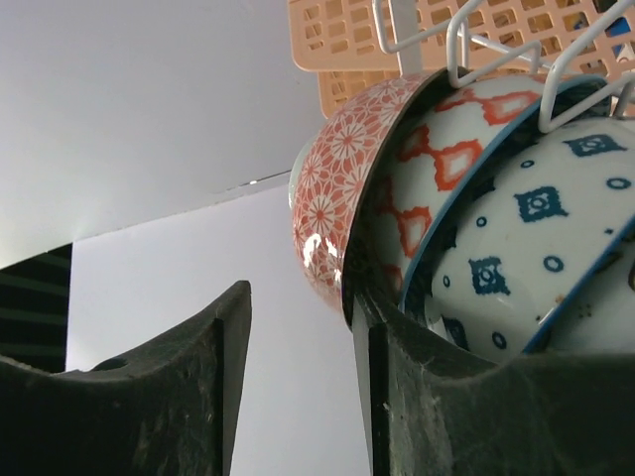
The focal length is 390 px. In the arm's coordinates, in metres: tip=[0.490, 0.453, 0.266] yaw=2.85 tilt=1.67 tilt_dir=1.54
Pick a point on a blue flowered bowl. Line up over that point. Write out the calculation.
Blue flowered bowl: at (539, 217)
Going straight down, the gripper lands at: (321, 285)
Offset right in the image ≈ -0.028 m (measured parallel to the ground, though from here the point appears right of the landing spot)
Offset up in the image ≈ -0.002 m
Image right, in the arm's axes = (cos(yaw), sin(yaw)) = (cos(2.85), sin(2.85)) = (-0.958, 0.287)
Image up, in the arm's axes = (-sin(yaw), cos(yaw)) = (-0.287, -0.958)
Move = offset right · image right + offset up · image up = -0.028 · (-0.958, 0.287) + (-0.002) · (-0.287, -0.958) = (0.027, -0.006) m
Target = tip + move = (0.490, 0.453) + (0.027, -0.006) = (0.517, 0.447) m
Distance to move = √(0.027² + (-0.006)²) = 0.028 m
Lined up to begin with (within 0.02 m)? 0.028 ≥ 0.02, so no
